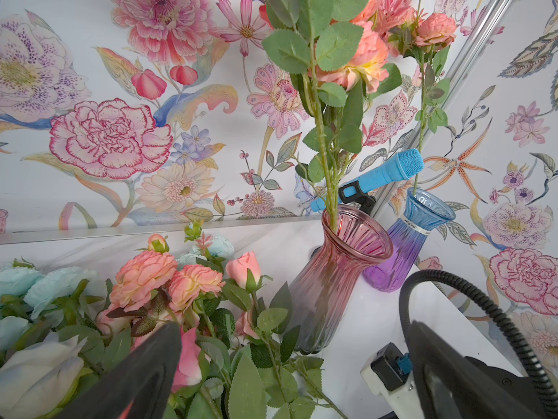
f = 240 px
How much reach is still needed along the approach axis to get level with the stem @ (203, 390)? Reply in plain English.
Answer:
Looks like 0.073 m.
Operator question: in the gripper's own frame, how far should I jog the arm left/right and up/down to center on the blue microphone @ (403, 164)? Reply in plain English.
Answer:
Shift 0.186 m right and 0.036 m down.
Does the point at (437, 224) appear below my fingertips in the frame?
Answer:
No.
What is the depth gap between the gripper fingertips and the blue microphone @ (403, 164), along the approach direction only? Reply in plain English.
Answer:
Around 0.323 m to go.
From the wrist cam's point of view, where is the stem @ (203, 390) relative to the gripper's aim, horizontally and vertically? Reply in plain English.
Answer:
Move 0.094 m left and 0.183 m down.
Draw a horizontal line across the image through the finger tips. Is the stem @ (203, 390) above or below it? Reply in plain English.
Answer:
In the image, the stem @ (203, 390) is below the finger tips.
